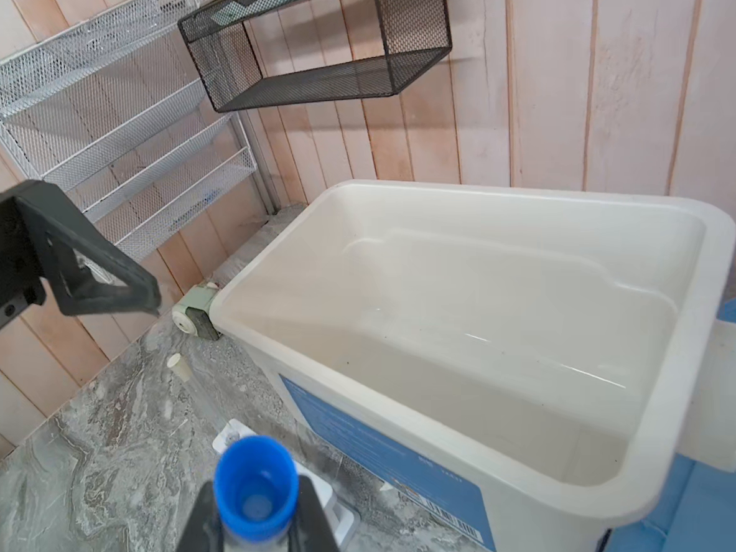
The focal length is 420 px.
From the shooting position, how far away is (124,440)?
1.643ft

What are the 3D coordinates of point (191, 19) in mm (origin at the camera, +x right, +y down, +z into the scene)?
(-239, -330, 519)

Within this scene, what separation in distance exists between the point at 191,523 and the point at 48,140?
0.687 meters

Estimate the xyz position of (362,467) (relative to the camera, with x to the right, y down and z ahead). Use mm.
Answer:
(-11, 176, 429)

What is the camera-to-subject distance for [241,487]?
3.07 inches

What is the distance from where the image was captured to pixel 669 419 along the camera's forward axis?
9.27 inches

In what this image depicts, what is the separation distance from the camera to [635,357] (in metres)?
0.417

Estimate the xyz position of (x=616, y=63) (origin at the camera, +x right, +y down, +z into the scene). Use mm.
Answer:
(225, -192, 474)

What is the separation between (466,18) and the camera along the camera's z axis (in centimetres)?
51.1

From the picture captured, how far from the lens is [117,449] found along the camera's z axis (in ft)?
1.613

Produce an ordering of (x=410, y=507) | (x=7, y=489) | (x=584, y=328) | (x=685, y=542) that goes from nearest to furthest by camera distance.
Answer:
(x=685, y=542)
(x=410, y=507)
(x=584, y=328)
(x=7, y=489)

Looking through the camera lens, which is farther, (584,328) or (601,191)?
(601,191)

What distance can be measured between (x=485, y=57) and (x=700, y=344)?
37.8 cm

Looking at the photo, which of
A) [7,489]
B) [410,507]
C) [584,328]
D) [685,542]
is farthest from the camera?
[7,489]

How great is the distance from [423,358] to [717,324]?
253 mm

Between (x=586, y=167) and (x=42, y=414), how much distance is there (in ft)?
2.858

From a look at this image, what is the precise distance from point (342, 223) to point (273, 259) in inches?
4.35

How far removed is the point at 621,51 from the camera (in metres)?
0.466

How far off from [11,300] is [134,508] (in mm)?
363

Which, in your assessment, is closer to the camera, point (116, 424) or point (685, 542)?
point (685, 542)

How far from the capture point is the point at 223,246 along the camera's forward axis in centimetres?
85.1

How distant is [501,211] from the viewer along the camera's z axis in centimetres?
41.7

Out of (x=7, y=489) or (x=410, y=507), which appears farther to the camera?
(x=7, y=489)
